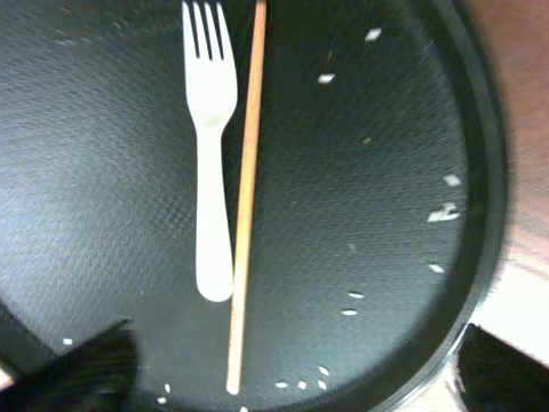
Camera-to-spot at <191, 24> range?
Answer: 18cm
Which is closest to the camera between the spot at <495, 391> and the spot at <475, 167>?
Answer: The spot at <495, 391>
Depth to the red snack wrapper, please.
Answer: Not visible
